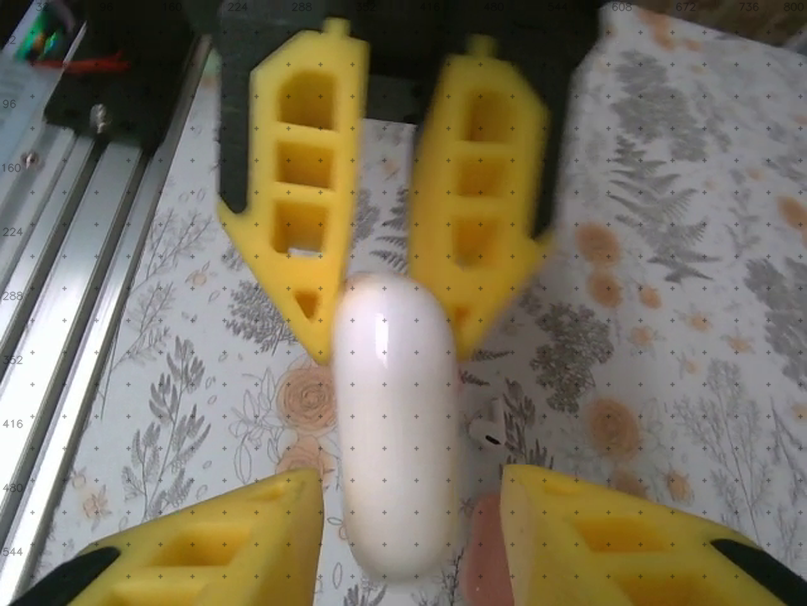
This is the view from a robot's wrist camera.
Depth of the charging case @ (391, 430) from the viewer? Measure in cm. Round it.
9cm

